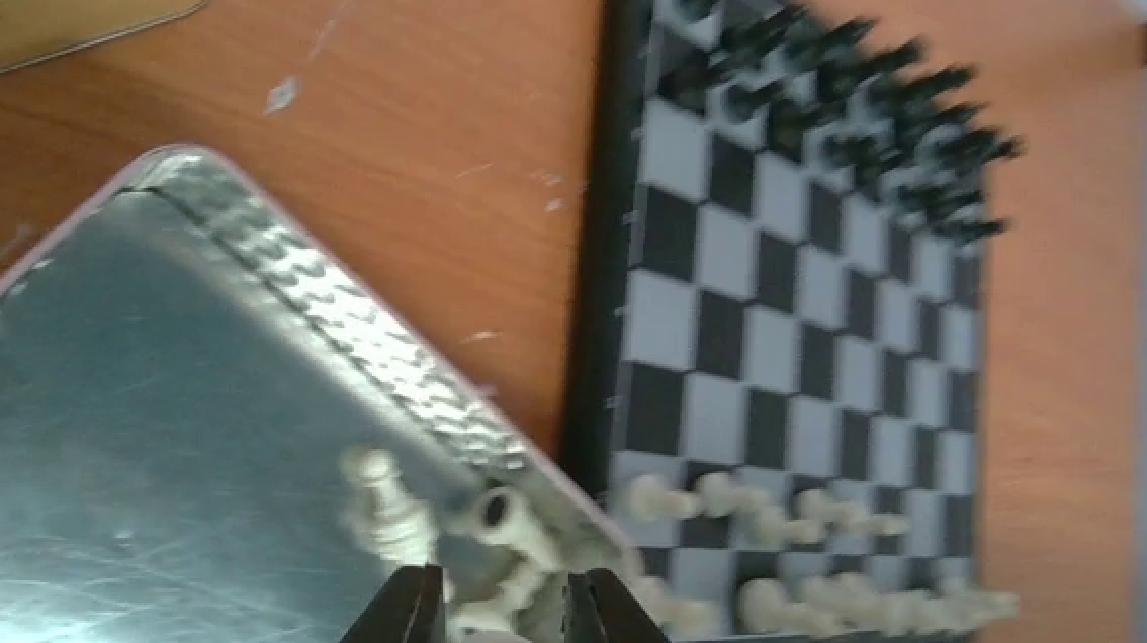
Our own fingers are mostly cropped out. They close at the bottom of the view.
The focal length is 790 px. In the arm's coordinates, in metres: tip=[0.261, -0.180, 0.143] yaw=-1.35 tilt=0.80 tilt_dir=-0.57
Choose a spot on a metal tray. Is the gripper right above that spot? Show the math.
Metal tray: pixel (108, 569)
Spot straight below the gripper: (506, 619)
Offset right in the picture: about -0.022 m
Offset up in the picture: about -0.014 m (as if seen from straight overhead; perspective puts the point's pixel above the landing spot)
Picture right, in the arm's axes = (cos(yaw), sin(yaw)) = (cos(-1.35), sin(-1.35)) = (0.219, -0.976)
Picture up, in the arm's axes = (-sin(yaw), cos(yaw)) = (0.976, 0.219)
Move = offset right * picture right + offset up * picture up = -0.022 * (0.219, -0.976) + (-0.014) * (0.976, 0.219) = (-0.018, 0.018) m
New position = tip + move = (0.261, -0.180) + (-0.018, 0.018) = (0.243, -0.162) m
Length of the move = sqrt((-0.018)^2 + 0.018^2) = 0.025 m
Lined up (within 0.02 m)? 0.025 >= 0.02, so no
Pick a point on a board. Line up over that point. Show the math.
Board: pixel (777, 322)
Spot straight below the gripper: (506, 619)
Offset right in the picture: about 0.221 m
Offset up in the picture: about 0.059 m
Picture right, in the arm's axes = (cos(yaw), sin(yaw)) = (cos(-1.35), sin(-1.35)) = (0.219, -0.976)
Picture up, in the arm's axes = (-sin(yaw), cos(yaw)) = (0.976, 0.219)
Move = offset right * picture right + offset up * picture up = 0.221 * (0.219, -0.976) + 0.059 * (0.976, 0.219) = (0.106, -0.203) m
New position = tip + move = (0.261, -0.180) + (0.106, -0.203) = (0.367, -0.383) m
Length of the move = sqrt(0.106^2 + (-0.203)^2) = 0.229 m
Lined up before the move (within 0.02 m)? 0.229 >= 0.02, so no
